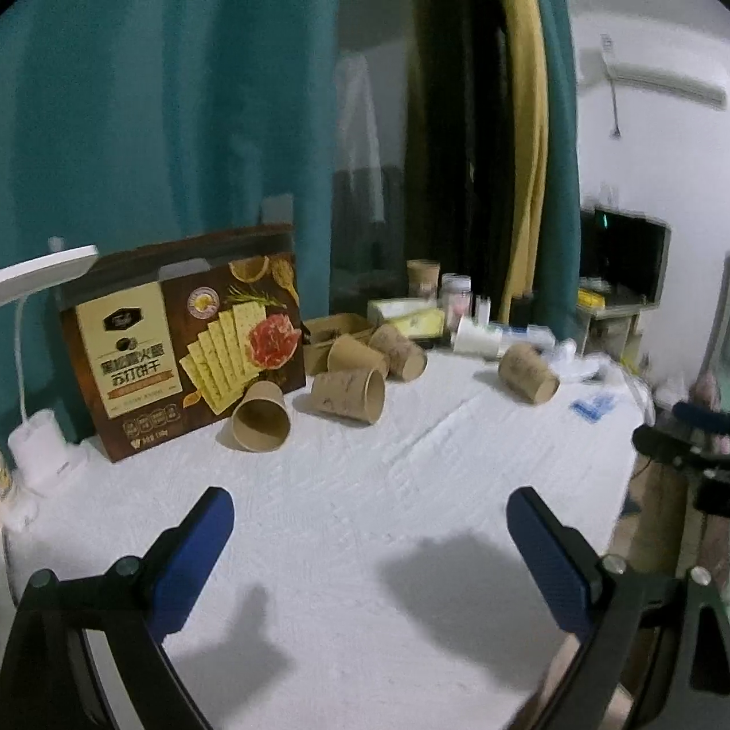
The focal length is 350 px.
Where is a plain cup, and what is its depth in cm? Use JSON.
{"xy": [355, 394], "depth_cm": 45.1}
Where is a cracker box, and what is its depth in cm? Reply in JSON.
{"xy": [170, 330], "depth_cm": 38.7}
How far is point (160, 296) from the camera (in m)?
0.362
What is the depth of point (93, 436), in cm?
42.6
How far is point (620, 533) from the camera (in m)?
1.060
